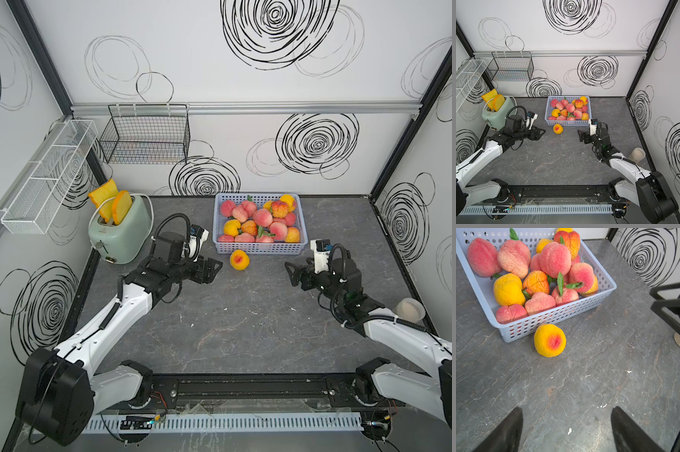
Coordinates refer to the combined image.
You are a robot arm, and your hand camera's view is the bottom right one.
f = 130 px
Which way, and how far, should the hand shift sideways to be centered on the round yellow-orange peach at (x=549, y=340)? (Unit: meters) left by 0.03 meters
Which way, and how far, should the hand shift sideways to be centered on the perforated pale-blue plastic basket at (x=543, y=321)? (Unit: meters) left by 0.05 meters
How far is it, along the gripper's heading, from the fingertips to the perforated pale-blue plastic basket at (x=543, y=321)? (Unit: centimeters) 21 centimeters
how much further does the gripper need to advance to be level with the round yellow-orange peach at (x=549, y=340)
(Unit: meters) 0.16 meters
